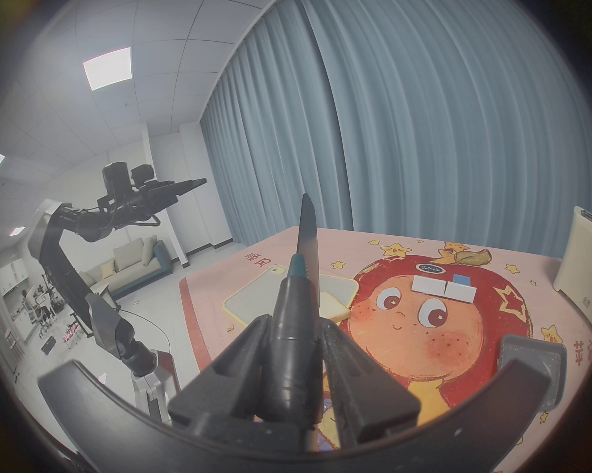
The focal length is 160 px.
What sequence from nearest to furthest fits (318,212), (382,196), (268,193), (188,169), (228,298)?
1. (228,298)
2. (382,196)
3. (318,212)
4. (268,193)
5. (188,169)

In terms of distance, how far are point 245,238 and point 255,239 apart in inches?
17.23

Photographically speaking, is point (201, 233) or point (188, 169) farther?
point (201, 233)

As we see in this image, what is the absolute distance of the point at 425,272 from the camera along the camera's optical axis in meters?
0.28

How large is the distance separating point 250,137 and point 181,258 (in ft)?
8.27

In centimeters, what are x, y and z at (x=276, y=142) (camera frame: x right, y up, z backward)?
(-19.6, 92.3, -141.8)

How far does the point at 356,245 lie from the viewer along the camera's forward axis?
47.0cm

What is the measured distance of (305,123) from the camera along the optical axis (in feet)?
3.49

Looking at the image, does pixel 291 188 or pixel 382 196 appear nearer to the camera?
pixel 382 196

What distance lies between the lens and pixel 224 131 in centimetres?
208.9

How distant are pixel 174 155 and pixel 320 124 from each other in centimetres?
354.7

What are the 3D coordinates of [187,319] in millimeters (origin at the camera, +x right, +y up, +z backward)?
(-248, -190, -296)

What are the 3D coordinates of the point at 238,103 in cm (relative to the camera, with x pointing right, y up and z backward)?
(-72.3, 166.5, -156.7)

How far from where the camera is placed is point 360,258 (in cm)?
39.7

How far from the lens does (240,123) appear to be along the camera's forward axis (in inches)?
65.79

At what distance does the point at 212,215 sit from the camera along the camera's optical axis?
334.1cm

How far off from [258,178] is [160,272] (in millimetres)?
2465

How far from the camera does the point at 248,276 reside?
44.0 cm

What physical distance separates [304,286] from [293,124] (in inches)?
55.50

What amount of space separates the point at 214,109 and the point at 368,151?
277.2cm

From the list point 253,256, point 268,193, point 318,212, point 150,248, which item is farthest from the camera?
point 150,248

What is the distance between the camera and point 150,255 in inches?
85.92

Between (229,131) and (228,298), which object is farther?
(229,131)
